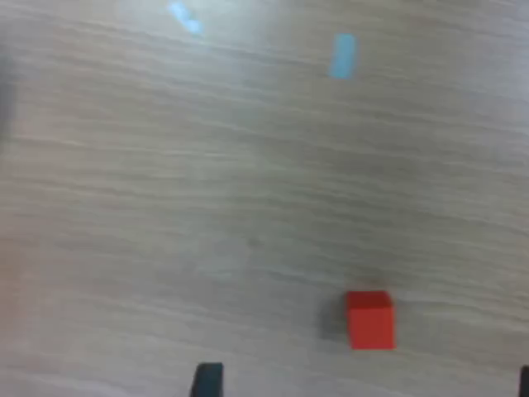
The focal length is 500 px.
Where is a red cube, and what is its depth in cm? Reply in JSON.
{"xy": [369, 308], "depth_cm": 28.6}
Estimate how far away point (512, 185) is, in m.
0.292
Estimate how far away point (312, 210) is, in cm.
30.4
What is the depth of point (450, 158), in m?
0.292
